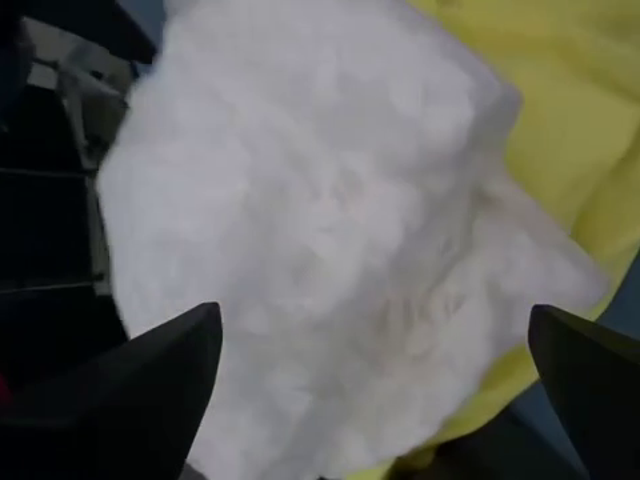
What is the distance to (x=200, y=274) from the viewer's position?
0.537ft

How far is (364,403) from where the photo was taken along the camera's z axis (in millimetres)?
166

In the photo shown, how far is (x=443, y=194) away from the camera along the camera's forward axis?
5.24 inches

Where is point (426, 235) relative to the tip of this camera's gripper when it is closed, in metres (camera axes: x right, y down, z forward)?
(0.020, -0.021, 0.032)

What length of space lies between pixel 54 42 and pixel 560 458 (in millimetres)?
2606

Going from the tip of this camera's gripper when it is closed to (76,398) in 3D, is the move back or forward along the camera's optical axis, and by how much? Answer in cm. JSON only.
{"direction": "back", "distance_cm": 4.8}

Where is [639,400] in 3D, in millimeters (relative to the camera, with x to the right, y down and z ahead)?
(54, 27, 70)

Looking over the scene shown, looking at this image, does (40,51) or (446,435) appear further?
(40,51)

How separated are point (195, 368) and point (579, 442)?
0.261 ft

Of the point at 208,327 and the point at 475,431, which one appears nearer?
the point at 208,327

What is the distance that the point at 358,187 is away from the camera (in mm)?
142

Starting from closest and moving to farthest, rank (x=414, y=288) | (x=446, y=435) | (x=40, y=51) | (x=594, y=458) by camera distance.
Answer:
(x=594, y=458), (x=414, y=288), (x=446, y=435), (x=40, y=51)

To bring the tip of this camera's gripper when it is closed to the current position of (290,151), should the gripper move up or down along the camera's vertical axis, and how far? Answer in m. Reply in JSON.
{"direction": "up", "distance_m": 0.051}

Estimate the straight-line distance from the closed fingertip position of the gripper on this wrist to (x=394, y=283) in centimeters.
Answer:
4.1

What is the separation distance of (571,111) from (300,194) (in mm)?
111

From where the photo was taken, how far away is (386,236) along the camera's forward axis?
141 mm

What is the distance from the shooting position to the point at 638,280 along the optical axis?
0.528 feet

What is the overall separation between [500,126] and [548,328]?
59 mm

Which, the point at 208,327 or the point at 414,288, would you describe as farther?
the point at 414,288

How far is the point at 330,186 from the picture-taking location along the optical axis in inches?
5.79

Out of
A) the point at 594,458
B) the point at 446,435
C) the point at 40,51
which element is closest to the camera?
the point at 594,458

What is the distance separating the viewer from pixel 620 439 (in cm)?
7.4

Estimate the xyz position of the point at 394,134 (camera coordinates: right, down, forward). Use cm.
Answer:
(2.2, -3.2, 13.0)

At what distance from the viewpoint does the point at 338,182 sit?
0.146m

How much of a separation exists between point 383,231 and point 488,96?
0.168 ft

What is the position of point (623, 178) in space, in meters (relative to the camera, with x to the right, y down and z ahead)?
(0.116, -0.024, 0.159)

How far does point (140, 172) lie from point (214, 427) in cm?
11.2
